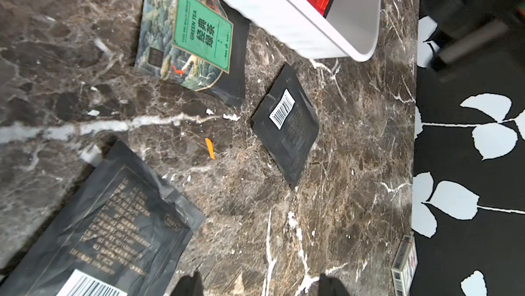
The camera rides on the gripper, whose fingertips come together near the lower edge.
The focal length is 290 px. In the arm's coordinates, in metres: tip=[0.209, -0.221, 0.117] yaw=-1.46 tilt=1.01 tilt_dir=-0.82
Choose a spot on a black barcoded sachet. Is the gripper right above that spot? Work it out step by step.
Black barcoded sachet: at (93, 255)
Going straight down, the gripper lands at: (120, 232)
Offset right in the image ~ -0.014 m
Offset up in the image ~ -0.008 m
Image right, in the arm's axes = (cos(yaw), sin(yaw)) = (cos(-1.46), sin(-1.46)) = (0.111, -0.994)
Image up, in the arm's axes = (-sin(yaw), cos(yaw)) = (0.994, 0.111)
Move = offset right * image right + offset up * image up = -0.014 * (0.111, -0.994) + (-0.008) * (0.994, 0.111) = (-0.010, 0.013) m
Target = tip + move = (0.209, -0.221) + (-0.010, 0.013) = (0.199, -0.208) m
Distance to move = sqrt((-0.010)**2 + 0.013**2) = 0.016 m
Lined up (within 0.02 m)? 0.016 < 0.02, so yes
